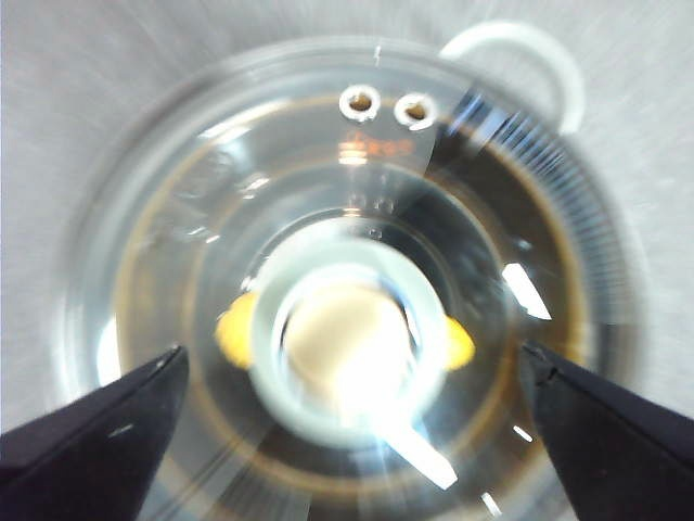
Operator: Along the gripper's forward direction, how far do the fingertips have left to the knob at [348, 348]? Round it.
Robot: 2 cm.
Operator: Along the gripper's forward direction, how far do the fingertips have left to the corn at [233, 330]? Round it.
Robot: 12 cm.
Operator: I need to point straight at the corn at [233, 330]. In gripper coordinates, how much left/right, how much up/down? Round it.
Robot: 6 cm left, then 5 cm down.
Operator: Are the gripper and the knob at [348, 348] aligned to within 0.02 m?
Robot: Yep.
